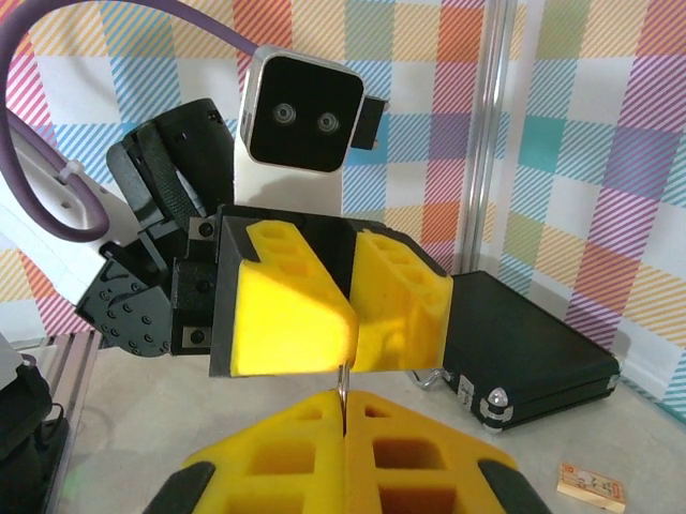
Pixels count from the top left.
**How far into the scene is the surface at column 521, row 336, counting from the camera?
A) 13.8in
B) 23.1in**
B

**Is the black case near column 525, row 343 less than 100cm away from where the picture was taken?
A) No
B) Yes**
B

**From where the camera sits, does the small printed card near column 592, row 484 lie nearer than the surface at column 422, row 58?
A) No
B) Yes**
B

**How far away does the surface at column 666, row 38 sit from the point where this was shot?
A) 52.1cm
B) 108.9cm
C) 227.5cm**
A

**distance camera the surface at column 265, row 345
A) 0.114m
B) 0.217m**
A

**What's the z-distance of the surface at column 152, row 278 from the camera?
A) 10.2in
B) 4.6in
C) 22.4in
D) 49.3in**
A

